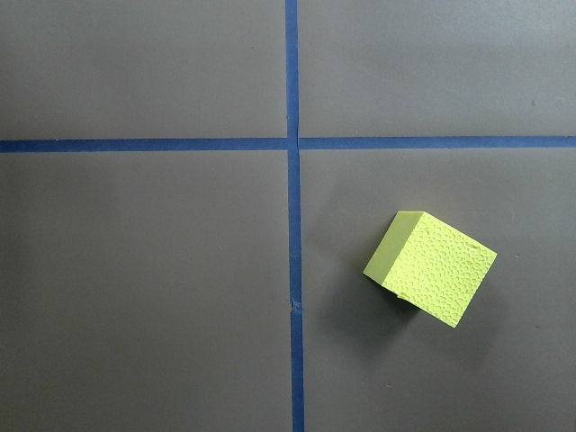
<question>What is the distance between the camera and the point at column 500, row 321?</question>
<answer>approximately 356 millimeters</answer>
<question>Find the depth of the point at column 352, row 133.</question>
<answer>approximately 347 millimeters</answer>
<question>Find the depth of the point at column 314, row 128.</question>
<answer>approximately 345 millimeters</answer>
